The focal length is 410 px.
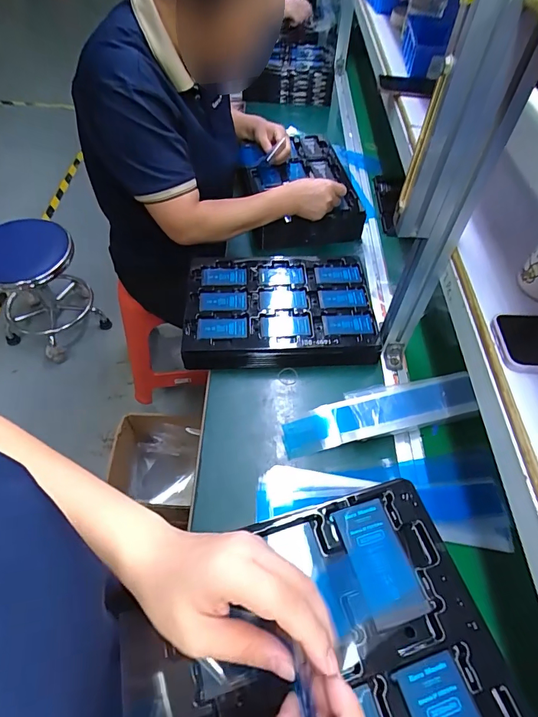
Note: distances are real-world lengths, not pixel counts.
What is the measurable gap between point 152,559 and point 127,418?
2.714 ft

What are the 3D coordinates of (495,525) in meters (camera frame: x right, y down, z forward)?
(0.305, 0.225, 0.550)

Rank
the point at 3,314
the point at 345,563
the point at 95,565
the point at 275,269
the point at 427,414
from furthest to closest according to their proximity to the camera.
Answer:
1. the point at 3,314
2. the point at 275,269
3. the point at 427,414
4. the point at 345,563
5. the point at 95,565

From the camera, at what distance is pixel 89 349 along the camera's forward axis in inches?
60.28

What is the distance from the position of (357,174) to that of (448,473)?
783 millimetres

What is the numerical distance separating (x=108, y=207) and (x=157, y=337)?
0.73 metres

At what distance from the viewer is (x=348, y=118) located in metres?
1.20

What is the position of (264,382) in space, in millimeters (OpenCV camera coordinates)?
(-7, 41, 690)

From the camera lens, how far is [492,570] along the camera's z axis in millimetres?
523

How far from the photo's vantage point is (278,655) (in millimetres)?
231

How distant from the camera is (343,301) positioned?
2.415 ft

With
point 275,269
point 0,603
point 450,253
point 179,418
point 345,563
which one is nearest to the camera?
point 0,603

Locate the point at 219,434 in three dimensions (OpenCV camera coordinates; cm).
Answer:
(-7.5, 11.6, 62.0)

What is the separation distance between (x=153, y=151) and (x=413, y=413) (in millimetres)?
628

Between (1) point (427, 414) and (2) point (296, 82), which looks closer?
(1) point (427, 414)

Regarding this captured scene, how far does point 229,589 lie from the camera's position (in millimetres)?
231

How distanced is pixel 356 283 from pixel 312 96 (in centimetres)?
80.5

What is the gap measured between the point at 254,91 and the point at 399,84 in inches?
21.49

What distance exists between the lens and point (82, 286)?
64.78 inches

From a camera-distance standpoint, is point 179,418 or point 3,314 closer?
point 179,418

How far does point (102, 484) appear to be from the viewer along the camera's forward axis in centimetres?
31.9

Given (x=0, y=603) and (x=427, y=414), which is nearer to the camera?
(x=0, y=603)

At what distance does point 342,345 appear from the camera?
2.213 ft
